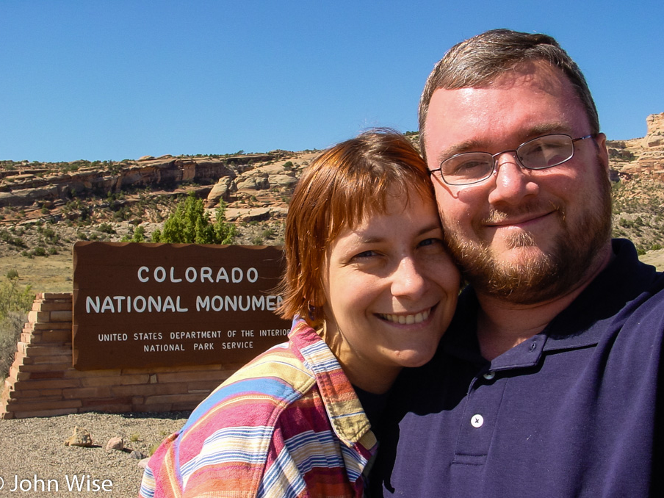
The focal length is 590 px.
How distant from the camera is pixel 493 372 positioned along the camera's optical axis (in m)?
1.63

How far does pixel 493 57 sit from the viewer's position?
70.5 inches

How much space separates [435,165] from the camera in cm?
189

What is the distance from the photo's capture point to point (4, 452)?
6191mm

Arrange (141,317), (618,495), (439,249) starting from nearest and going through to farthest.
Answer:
(618,495) → (439,249) → (141,317)

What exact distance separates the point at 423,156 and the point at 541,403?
94cm

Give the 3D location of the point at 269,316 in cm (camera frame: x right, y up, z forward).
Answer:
(-85, -92, 796)

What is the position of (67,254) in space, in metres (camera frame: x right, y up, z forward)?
(-17.49, -0.36, 38.99)

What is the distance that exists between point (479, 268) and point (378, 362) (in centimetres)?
46

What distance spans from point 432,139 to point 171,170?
224 feet

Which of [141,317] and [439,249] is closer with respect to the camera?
[439,249]

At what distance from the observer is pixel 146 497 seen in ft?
5.84

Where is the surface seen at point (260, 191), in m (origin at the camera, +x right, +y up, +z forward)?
(-7.39, 5.95, 60.70)

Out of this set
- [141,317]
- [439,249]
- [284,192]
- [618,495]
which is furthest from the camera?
[284,192]

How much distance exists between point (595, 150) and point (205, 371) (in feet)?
22.7

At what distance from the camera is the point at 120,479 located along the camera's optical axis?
5720 mm

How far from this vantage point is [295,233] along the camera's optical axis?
2.02 meters

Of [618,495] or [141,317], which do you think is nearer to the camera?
[618,495]

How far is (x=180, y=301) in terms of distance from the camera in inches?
296

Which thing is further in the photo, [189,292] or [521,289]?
[189,292]

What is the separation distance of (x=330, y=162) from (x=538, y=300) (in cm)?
78

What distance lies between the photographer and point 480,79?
1.79m

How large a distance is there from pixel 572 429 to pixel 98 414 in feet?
23.6
